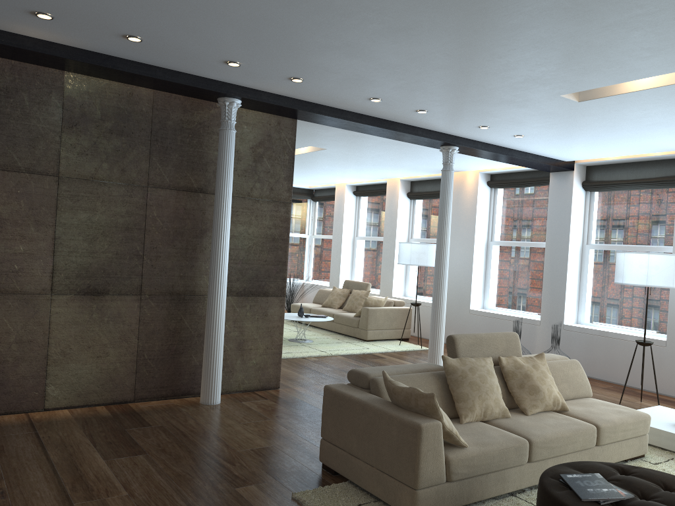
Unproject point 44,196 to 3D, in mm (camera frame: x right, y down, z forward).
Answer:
(-2463, -474, 4913)

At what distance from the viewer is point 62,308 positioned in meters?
5.03

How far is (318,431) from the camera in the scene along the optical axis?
16.1 feet

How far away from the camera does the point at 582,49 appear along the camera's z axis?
3.94 meters

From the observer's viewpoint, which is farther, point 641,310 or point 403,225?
point 403,225

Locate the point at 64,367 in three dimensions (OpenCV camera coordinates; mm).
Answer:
(-2363, 989, 5056)

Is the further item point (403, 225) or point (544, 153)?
point (403, 225)

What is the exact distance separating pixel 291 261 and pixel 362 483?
11.0m

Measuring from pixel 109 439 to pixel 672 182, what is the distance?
7.14m

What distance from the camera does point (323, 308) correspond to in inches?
444

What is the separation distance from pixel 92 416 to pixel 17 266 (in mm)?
1397

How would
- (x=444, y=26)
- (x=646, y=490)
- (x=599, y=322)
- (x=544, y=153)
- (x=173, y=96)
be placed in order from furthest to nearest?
1. (x=599, y=322)
2. (x=544, y=153)
3. (x=173, y=96)
4. (x=444, y=26)
5. (x=646, y=490)

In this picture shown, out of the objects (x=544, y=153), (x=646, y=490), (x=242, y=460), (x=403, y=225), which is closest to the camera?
(x=646, y=490)

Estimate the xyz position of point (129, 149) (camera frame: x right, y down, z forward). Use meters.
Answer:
(-1.88, -0.93, 5.29)

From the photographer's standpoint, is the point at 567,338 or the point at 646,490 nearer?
the point at 646,490

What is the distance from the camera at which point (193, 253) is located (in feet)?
18.6

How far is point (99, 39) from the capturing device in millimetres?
4390

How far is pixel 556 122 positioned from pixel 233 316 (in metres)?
3.87

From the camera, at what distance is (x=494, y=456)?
364 cm

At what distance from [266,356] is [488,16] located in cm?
402

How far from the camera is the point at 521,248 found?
9.50 m

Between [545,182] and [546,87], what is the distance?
4472 millimetres

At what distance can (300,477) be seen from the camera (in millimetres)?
3908
